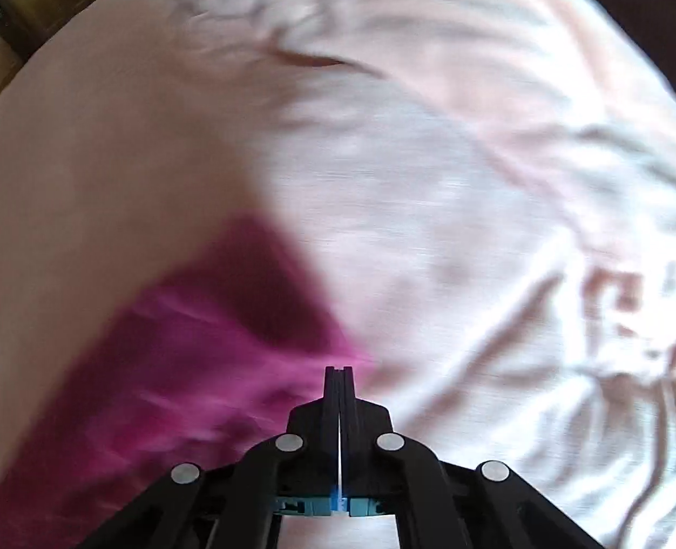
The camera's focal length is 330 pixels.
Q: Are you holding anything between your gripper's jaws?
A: Nothing visible; the jaws look closed
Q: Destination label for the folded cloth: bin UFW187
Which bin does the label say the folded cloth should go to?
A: The folded cloth should go to bin UFW187.
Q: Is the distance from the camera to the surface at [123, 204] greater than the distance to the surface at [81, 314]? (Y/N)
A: Y
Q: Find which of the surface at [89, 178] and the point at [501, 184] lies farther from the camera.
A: surface at [89, 178]
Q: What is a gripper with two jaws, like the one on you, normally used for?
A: It is normally used for grasping and moving objects.
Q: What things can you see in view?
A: Magenta cloth, pale wrinkled fabric, black gripper jaws
